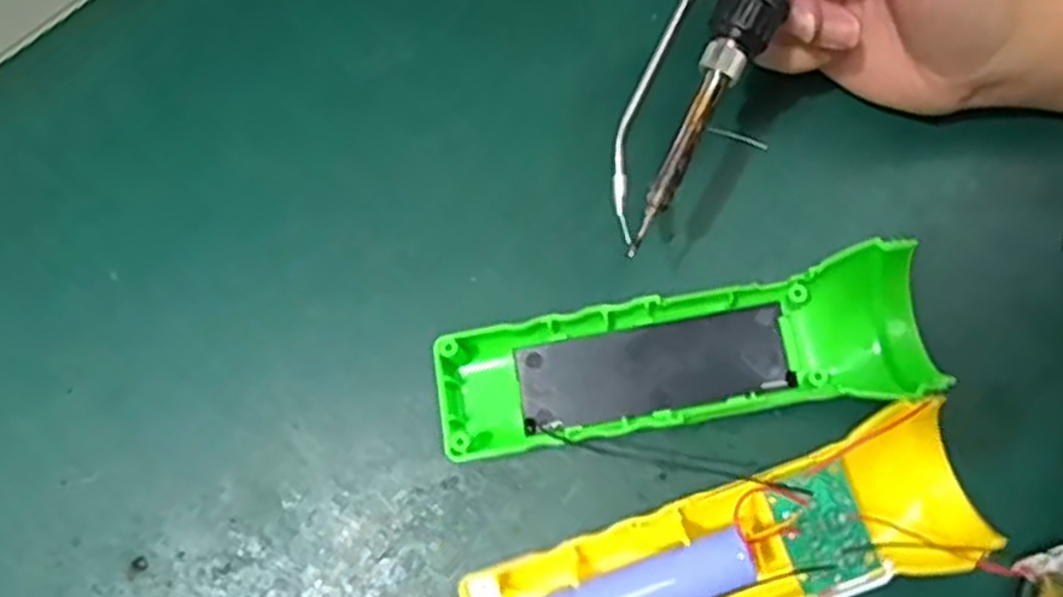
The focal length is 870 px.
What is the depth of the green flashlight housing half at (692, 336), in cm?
29.4
